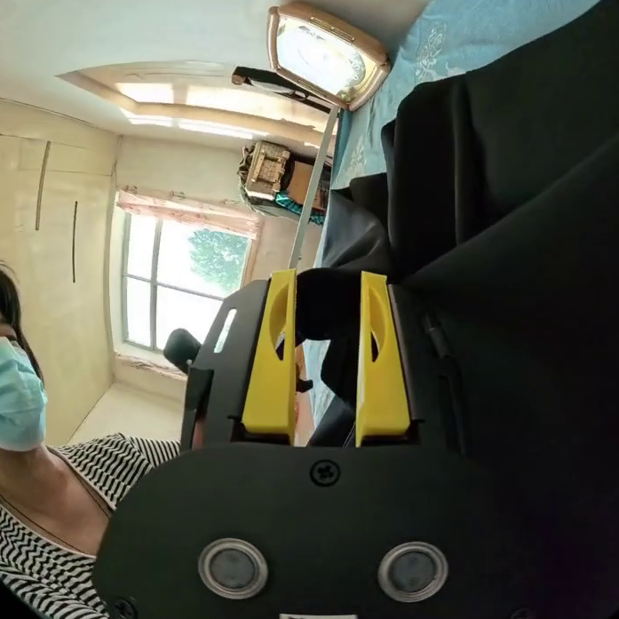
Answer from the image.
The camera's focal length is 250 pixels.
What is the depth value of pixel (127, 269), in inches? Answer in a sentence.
Pixel (127, 269) is at a depth of 141.6 inches.
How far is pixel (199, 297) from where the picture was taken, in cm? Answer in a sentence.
From the lens, pixel (199, 297) is about 387.5 centimetres away.
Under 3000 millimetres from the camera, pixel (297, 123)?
yes
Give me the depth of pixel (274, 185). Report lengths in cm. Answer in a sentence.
Pixel (274, 185) has a depth from the camera of 223.9 centimetres.
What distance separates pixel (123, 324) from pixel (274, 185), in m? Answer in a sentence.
The segment joining pixel (123, 324) and pixel (274, 185) has a length of 3.903 metres.
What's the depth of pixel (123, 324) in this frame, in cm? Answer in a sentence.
Pixel (123, 324) is at a depth of 397.5 centimetres.
